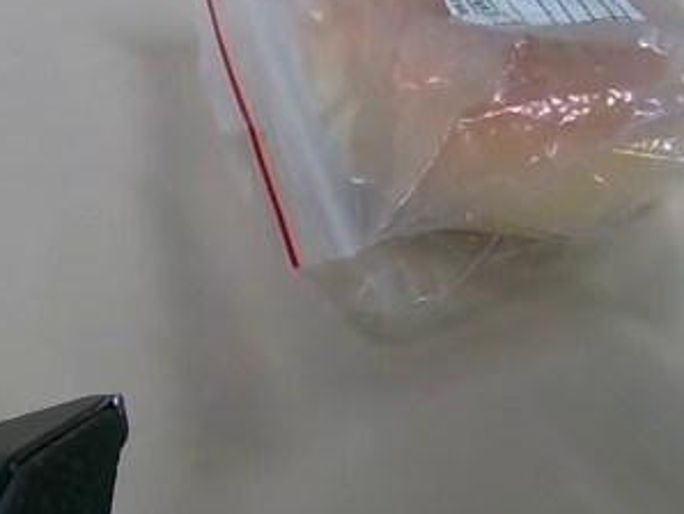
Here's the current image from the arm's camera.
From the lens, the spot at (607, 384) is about 0.174 metres away.
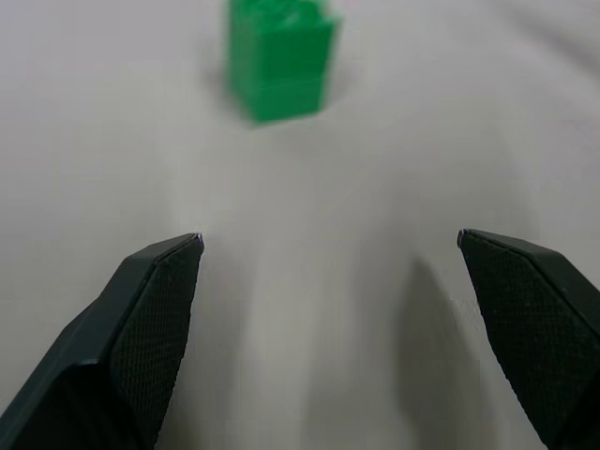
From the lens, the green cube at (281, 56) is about 0.127 metres away.
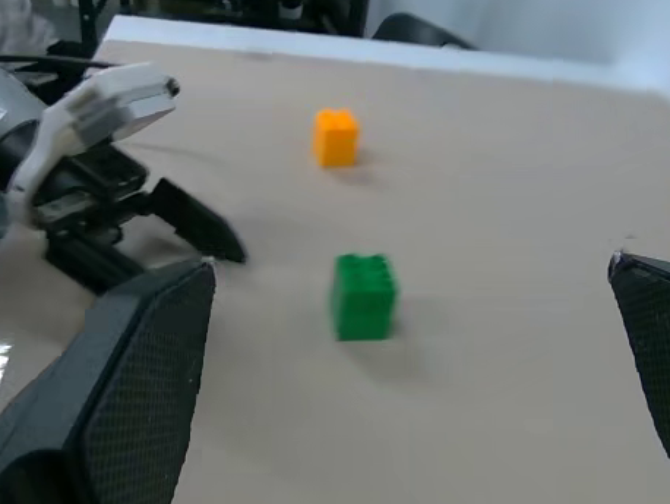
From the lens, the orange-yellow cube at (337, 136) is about 0.466 metres away.
